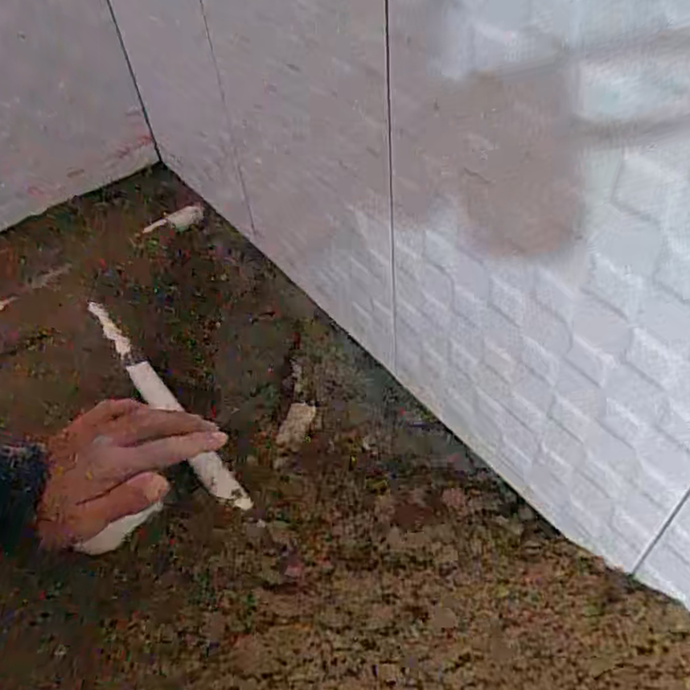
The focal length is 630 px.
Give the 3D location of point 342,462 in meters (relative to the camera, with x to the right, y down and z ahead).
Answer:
(-0.003, 0.115, 0.619)

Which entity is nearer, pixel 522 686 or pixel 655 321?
pixel 655 321

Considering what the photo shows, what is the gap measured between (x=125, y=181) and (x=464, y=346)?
63.0 centimetres

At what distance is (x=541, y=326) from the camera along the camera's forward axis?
1.240ft

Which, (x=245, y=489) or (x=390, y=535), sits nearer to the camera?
(x=390, y=535)

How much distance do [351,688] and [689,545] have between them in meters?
0.219

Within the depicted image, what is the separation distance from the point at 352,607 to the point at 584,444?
7.44 inches

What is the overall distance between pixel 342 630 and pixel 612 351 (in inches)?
9.74

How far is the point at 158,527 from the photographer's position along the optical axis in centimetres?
52.7

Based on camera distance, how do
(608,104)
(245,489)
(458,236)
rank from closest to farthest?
(608,104)
(458,236)
(245,489)

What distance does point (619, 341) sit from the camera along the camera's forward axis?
0.334m

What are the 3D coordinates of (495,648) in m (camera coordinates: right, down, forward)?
(0.100, 0.201, 0.419)

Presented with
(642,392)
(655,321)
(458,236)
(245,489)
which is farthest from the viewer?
(245,489)

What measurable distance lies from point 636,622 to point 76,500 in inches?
15.66

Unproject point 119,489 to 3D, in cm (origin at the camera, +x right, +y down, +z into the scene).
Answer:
(-17.0, 10.9, 47.7)

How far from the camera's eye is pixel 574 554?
45.9 centimetres

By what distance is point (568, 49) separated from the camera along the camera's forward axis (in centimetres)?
27.1

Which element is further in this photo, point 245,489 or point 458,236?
point 245,489

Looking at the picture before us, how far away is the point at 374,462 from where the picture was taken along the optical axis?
60.9 centimetres

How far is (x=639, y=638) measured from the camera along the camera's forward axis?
399 mm

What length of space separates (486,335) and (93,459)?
0.309 metres

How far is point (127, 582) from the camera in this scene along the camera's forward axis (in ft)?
1.559

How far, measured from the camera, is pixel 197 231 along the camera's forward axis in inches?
32.20
